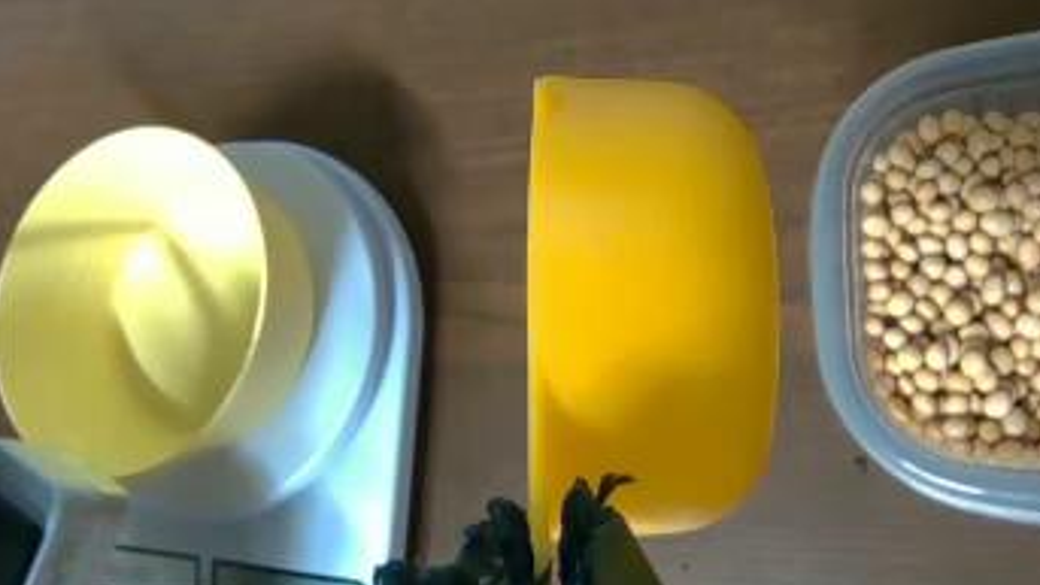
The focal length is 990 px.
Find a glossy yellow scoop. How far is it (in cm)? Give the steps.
Pixel: (653, 231)
Opposite edges: (653, 83), (653, 531)
Apparent size = 531 − 83 = 448 px
Physical size ≈ 5.4 cm
Distance from the camera = focal length × physical size ÷ apparent size = 990 × 5.4 ÷ 448 = 11.9 cm
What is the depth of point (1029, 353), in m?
0.250
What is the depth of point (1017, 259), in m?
0.258
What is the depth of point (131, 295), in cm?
37.8
